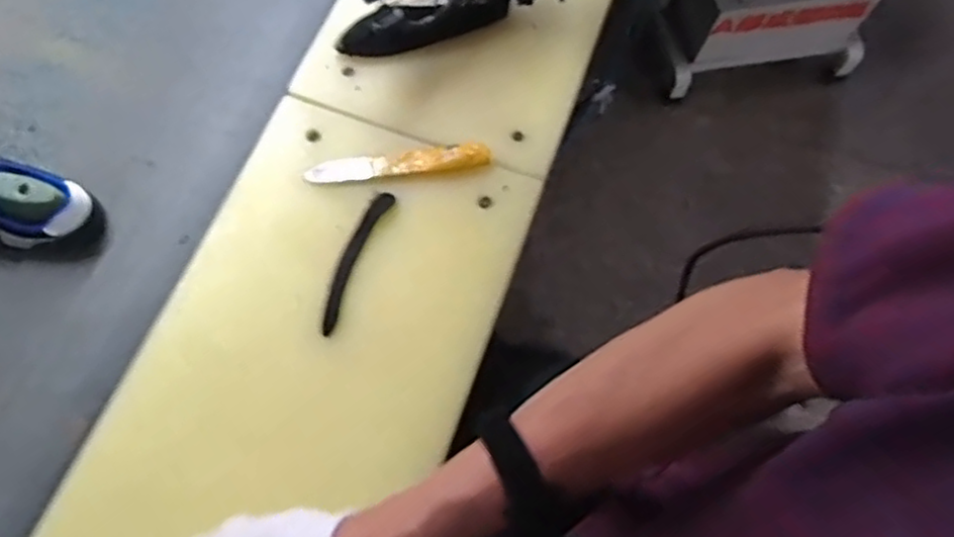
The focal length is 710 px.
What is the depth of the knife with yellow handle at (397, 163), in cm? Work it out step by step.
Edges: (302, 175), (491, 153)
Physical size across the view: about 17.7 cm
Size in the image = sqrt((491 - 302)^2 + (175 - 153)^2) = 190 px
Depth = focal length * physical size / size in the image = 710 * 17.7 / 190 = 66.1 cm
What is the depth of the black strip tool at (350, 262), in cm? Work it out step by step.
Edges: (387, 192), (321, 332)
Physical size across the view: about 13.8 cm
Size in the image = sqrt((387 - 321)^2 + (332 - 192)^2) = 155 px
Depth = focal length * physical size / size in the image = 710 * 13.8 / 155 = 63.2 cm
